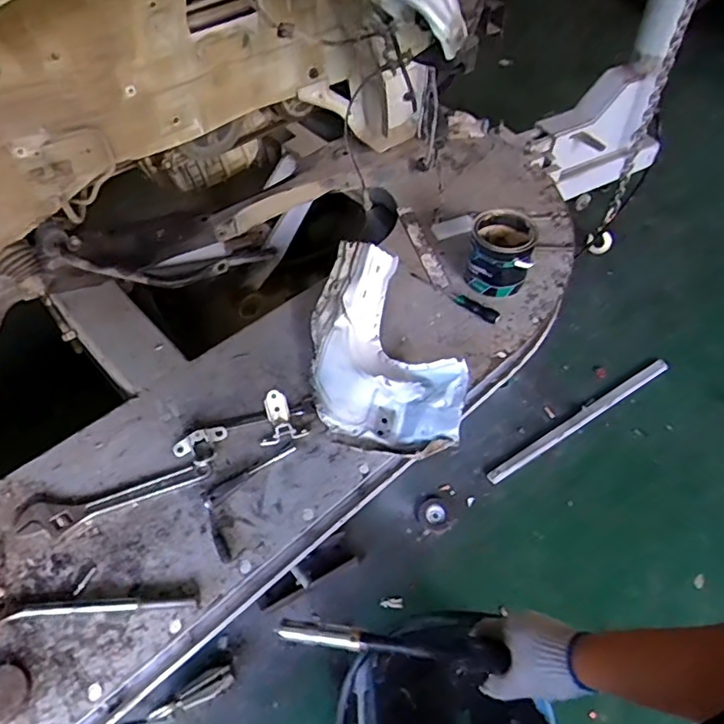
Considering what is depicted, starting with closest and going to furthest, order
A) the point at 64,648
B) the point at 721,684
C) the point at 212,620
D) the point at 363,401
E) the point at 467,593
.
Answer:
the point at 721,684 → the point at 64,648 → the point at 212,620 → the point at 363,401 → the point at 467,593

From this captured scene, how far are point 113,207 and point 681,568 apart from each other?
6.828 feet

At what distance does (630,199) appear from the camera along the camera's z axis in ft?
8.01

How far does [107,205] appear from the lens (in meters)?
2.03

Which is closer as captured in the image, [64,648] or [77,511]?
[64,648]

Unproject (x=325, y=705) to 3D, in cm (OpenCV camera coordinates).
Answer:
(-8.6, 80.9, 137.5)

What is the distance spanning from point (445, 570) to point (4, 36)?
1.47 meters

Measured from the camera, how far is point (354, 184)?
114.7cm

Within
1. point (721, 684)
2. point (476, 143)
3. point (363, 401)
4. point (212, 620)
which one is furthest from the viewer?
point (476, 143)

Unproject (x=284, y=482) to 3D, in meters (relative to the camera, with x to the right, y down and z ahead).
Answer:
(-0.152, 0.237, 1.153)

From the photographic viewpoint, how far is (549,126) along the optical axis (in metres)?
1.91

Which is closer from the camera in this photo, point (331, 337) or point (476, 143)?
point (331, 337)

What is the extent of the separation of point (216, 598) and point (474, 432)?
97.3 centimetres

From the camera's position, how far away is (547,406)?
1.90 m

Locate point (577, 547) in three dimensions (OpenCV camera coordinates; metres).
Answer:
(0.595, 0.515, 1.618)

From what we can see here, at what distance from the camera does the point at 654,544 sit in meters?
1.57

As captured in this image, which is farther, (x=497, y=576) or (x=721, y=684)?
(x=497, y=576)

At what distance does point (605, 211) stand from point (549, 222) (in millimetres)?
766

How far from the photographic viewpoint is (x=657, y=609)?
1519mm

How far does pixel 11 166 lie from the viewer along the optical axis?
31.61 inches

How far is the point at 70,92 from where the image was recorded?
768mm

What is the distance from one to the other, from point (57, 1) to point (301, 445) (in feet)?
2.71

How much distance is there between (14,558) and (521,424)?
4.513 feet
